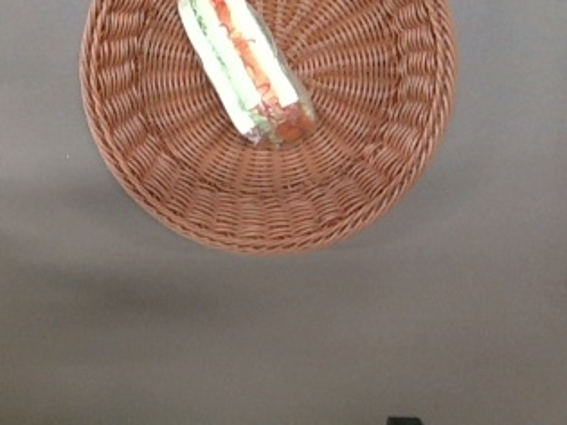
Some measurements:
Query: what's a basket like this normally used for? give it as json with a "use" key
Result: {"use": "holding or serving food and other small items"}
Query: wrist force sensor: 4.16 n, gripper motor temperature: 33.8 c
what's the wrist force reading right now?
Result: 4.16 n
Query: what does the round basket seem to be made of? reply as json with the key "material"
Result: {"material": "woven wicker"}
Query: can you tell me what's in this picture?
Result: a round brown woven basket on a plain grey surface, with something that looks like a wrapped sandwich lying in it.
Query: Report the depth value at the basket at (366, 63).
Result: Around 58.6 centimetres
